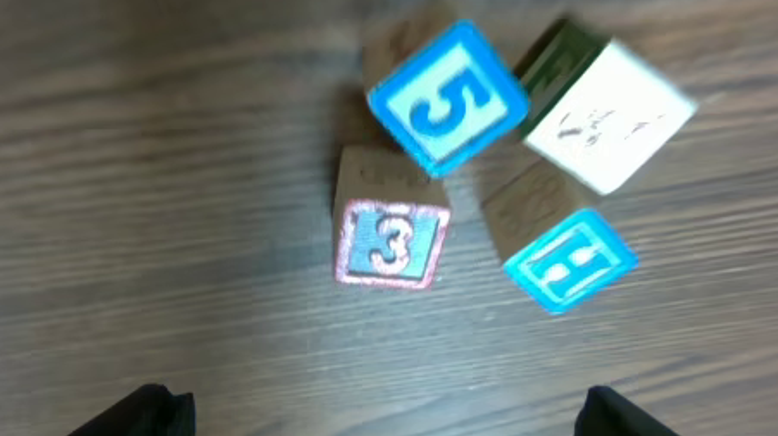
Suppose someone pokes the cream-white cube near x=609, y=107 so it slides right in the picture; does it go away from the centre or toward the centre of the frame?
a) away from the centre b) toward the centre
a
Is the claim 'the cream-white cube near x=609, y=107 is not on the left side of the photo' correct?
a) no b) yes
b
